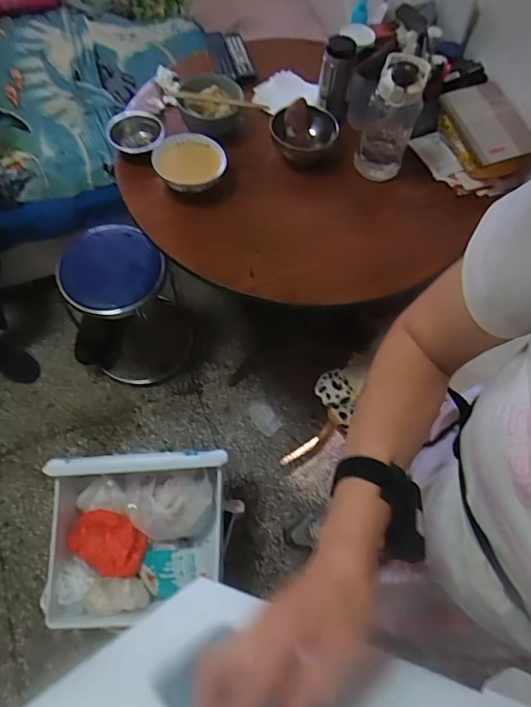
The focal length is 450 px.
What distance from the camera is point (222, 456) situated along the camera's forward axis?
111.8cm

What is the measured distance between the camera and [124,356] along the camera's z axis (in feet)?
5.000

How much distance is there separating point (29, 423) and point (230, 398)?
66.0cm

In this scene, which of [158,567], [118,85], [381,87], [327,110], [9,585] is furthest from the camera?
[118,85]

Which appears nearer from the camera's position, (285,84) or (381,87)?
(381,87)

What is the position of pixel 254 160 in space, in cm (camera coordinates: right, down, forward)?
(-2.5, -45.7, 107.2)

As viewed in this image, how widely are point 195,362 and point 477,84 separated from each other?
111.9cm

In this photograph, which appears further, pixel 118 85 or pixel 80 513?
pixel 118 85

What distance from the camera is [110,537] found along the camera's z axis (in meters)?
1.126

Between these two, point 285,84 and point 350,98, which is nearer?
point 350,98

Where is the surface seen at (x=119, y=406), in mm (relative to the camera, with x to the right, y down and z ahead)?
(-486, 176, 1513)

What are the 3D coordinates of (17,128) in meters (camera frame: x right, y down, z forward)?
(-0.776, -0.704, 1.420)

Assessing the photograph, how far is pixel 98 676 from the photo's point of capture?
1.501 ft

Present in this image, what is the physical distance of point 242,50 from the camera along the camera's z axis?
1182 mm

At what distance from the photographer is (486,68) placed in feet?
3.310

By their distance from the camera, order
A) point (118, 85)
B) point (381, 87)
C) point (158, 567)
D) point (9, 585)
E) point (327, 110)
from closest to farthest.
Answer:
point (381, 87) → point (327, 110) → point (158, 567) → point (9, 585) → point (118, 85)

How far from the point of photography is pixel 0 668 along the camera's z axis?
119.9 centimetres

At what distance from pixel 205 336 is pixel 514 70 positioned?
1.098 m

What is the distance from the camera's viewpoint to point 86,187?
4.530 ft

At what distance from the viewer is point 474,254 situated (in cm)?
36.6

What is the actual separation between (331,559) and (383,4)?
1217 millimetres

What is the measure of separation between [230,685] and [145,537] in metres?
0.926

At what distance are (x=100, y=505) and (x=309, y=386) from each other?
0.739m
